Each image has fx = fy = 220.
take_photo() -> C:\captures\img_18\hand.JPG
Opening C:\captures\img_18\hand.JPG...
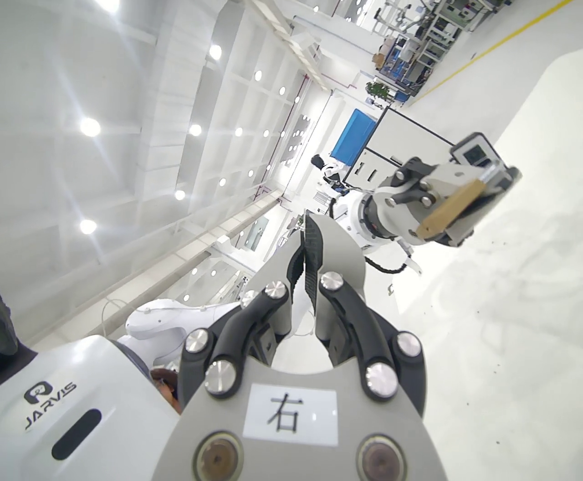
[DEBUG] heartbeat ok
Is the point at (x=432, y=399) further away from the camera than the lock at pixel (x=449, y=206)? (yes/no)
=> yes
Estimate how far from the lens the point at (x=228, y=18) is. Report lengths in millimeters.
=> about 3172 mm
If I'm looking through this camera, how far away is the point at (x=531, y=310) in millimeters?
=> about 232 mm
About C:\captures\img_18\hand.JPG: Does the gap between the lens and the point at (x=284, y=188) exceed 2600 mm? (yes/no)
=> yes
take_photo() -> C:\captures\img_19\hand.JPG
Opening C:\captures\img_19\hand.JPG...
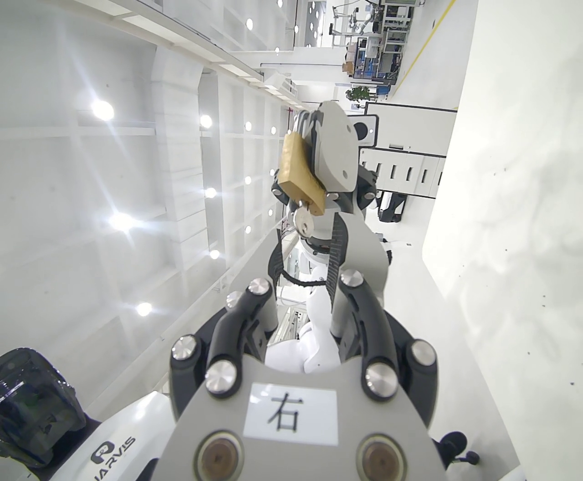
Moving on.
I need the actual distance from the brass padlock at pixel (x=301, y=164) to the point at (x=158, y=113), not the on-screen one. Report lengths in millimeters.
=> about 3660 mm
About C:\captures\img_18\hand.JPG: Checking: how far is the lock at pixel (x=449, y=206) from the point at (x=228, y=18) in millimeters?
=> about 4601 mm
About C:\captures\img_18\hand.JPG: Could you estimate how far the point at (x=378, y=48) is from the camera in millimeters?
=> about 4439 mm
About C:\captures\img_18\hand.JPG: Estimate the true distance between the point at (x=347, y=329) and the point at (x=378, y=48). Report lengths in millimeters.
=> about 6112 mm
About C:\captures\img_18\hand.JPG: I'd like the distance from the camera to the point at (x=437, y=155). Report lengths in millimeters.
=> about 1742 mm
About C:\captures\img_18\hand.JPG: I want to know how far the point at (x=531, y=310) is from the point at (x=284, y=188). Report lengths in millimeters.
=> about 6166 mm
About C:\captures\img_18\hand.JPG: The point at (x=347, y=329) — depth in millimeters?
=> about 76 mm
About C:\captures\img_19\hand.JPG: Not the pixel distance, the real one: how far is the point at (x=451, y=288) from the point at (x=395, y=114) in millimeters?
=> about 1755 mm
